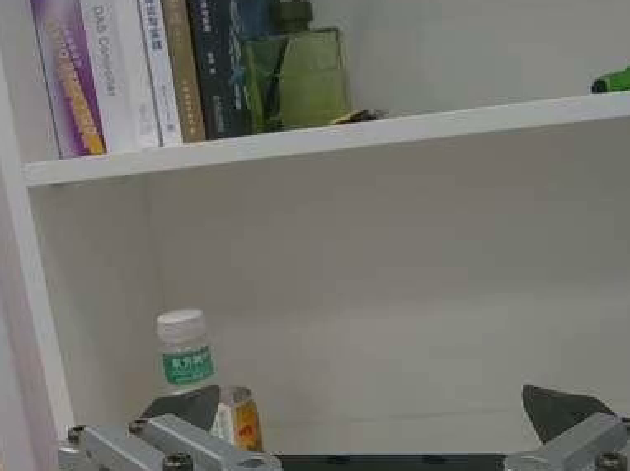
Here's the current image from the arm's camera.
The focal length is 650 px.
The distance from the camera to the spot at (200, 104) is 54.8 cm.
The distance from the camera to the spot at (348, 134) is 48.4 cm.
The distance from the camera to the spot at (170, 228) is 76.7 cm.
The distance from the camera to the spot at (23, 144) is 52.7 cm.
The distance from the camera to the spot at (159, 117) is 55.6 cm.
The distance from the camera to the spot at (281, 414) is 78.6 cm.
